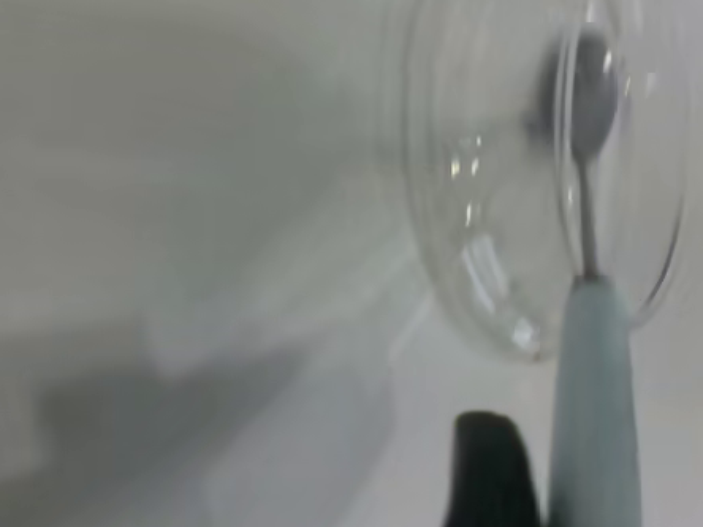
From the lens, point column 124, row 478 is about 123 millimetres away.
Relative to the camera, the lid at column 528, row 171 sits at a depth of 216 millimetres.
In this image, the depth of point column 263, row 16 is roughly 140 millimetres.
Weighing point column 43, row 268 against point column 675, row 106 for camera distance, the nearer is point column 43, row 268.
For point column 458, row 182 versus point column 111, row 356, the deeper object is point column 458, row 182.
